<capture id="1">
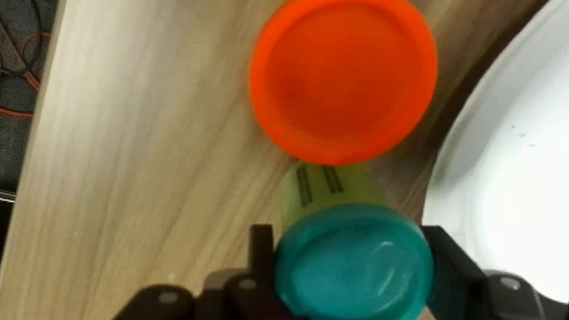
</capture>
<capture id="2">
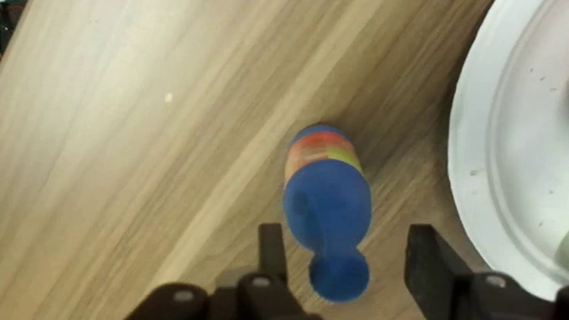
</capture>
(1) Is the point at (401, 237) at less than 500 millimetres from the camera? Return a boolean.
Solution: true
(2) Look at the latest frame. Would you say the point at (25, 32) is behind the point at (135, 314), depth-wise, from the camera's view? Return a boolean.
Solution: true
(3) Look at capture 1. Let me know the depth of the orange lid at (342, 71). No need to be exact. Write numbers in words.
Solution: one hundred forty-three millimetres
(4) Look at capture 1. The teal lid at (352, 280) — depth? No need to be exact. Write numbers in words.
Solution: one hundred fifty-six millimetres
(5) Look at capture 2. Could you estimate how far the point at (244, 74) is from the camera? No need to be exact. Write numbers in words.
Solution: two hundred thirty-seven millimetres
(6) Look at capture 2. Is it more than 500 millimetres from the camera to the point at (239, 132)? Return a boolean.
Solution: false
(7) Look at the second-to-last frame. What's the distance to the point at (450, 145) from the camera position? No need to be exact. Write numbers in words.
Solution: one hundred ninety-nine millimetres
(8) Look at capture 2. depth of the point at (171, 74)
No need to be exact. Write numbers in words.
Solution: two hundred thirty-seven millimetres
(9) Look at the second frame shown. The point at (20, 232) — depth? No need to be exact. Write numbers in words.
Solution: two hundred sixty-seven millimetres
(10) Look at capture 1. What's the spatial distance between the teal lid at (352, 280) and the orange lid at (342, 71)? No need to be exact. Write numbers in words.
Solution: sixty-two millimetres
